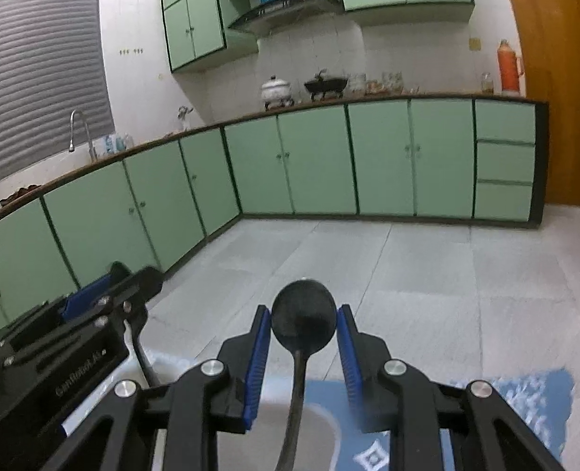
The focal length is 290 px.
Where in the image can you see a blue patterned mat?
(533,401)

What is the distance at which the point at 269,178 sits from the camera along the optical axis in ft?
6.556

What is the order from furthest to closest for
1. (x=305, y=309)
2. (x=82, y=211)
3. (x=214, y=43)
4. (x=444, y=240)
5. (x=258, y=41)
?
(x=258, y=41) > (x=214, y=43) > (x=444, y=240) > (x=82, y=211) > (x=305, y=309)

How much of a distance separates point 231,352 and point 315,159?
177.0 cm

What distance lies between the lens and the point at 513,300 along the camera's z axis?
0.889 metres

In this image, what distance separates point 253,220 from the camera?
2195mm

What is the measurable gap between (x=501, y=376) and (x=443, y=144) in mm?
1200

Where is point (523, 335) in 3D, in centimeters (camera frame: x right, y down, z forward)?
(81.6, 34.9, 72.4)

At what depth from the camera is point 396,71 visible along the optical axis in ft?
5.634

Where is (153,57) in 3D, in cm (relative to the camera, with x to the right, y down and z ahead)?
(-115.5, -149.0, 188.4)

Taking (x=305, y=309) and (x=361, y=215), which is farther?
(x=361, y=215)

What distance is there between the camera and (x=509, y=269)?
3.472 ft

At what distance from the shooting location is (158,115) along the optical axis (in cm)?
204.0

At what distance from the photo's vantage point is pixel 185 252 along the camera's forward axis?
173.5cm

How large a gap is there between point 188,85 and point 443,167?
220.1cm

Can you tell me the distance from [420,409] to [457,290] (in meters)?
1.201

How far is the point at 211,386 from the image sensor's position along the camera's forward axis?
7.0 cm

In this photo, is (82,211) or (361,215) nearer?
(82,211)
